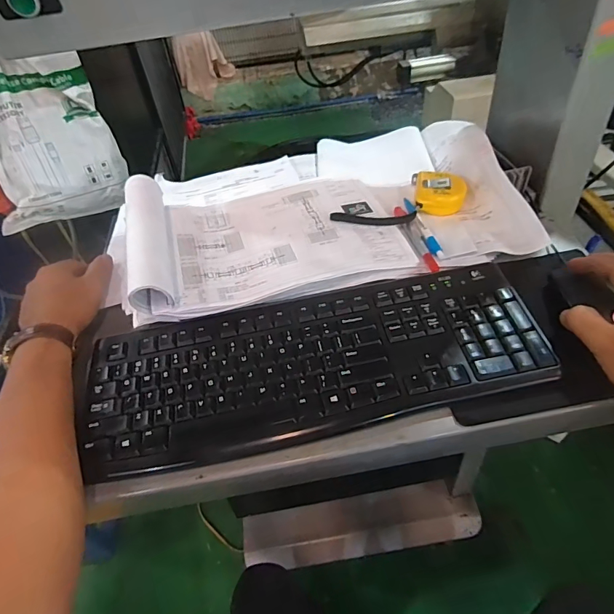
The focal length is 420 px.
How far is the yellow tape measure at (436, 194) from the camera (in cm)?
54.7
